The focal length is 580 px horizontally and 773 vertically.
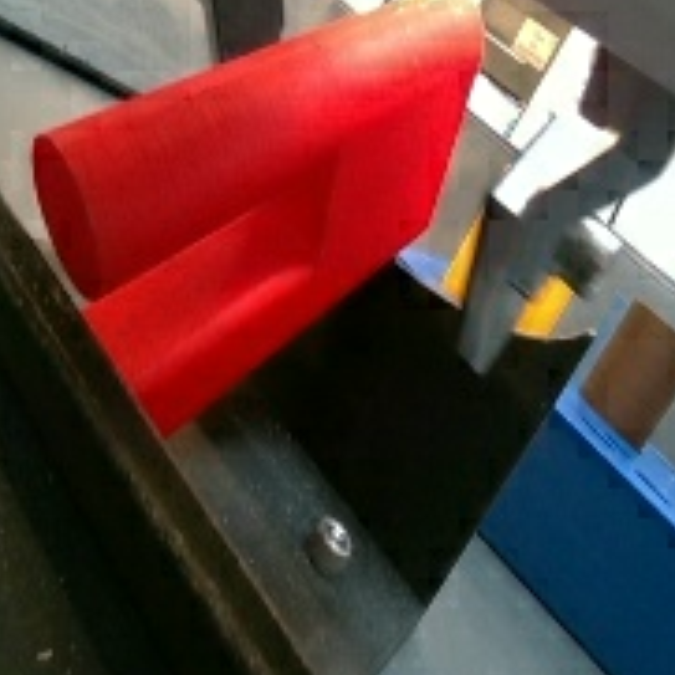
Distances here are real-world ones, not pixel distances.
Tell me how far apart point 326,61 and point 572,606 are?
19.1cm

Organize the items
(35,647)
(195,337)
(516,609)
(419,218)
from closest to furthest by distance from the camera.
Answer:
(35,647) < (195,337) < (419,218) < (516,609)

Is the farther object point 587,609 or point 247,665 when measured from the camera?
point 587,609

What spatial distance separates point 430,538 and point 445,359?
0.117 ft

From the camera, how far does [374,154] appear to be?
12.2 cm

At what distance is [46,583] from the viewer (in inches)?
3.76

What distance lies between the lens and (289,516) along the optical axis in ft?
0.47

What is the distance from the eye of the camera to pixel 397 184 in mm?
136

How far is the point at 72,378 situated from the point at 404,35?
0.08 m

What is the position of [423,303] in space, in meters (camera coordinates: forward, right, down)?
(0.157, 0.023, -0.007)

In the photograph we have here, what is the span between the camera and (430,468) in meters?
0.15

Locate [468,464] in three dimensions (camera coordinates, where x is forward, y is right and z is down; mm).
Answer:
(151, 34, 24)

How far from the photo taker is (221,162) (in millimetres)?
91

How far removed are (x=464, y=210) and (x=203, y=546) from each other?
55.4 centimetres

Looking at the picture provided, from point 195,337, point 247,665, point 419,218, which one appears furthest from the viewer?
point 419,218

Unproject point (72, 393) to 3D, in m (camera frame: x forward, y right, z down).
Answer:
(0.079, -0.036, 0.006)

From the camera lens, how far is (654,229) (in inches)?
42.92

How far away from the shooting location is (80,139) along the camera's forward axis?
0.08 metres

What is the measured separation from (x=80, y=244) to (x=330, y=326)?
93 millimetres

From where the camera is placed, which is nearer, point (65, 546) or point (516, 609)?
point (65, 546)

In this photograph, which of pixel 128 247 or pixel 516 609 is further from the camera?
pixel 516 609

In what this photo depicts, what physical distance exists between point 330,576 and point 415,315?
55 mm

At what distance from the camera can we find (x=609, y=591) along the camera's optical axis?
0.22 meters
